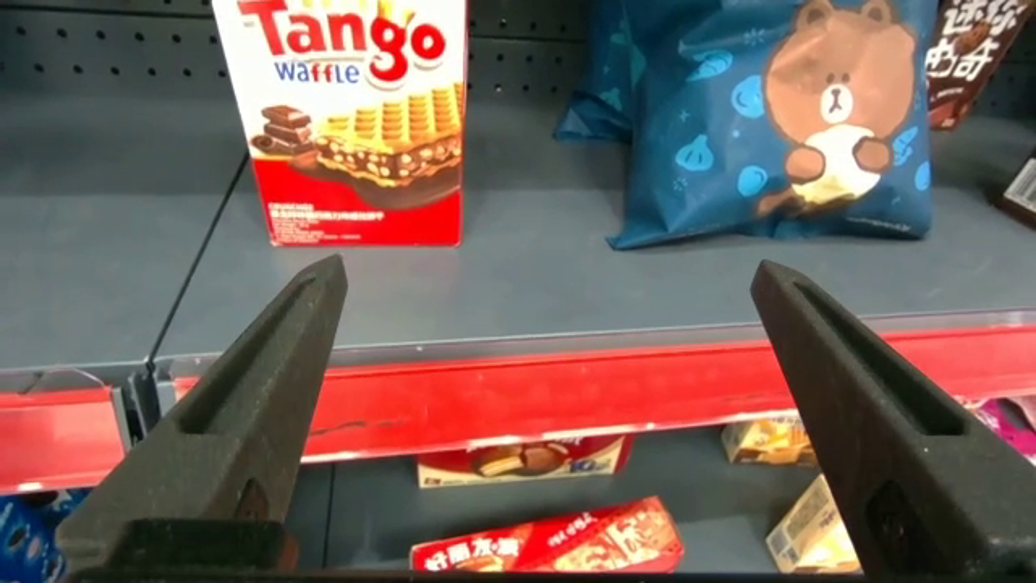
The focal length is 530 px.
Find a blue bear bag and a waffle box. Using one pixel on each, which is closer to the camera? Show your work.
Blue bear bag: at (782, 102), depth ≈ 25.7 cm
Waffle box: at (347, 65), depth ≈ 21.7 cm
Compare the depths: 21.7 < 25.7
Answer: waffle box
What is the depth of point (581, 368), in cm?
23.1
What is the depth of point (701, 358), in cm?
24.2
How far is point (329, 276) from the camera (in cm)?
10.9
